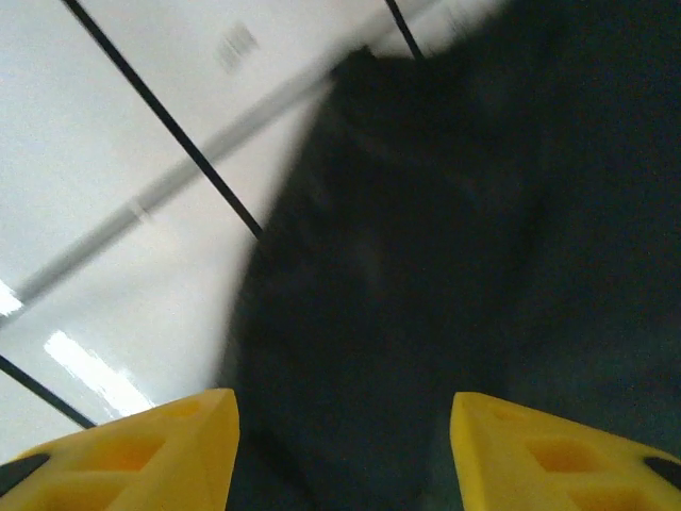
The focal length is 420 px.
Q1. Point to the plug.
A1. not visible

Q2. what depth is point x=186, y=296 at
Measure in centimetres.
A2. 16.7 centimeters

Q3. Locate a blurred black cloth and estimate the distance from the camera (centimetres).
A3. x=426, y=266, 20.4 centimeters

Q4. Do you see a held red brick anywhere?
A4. nope

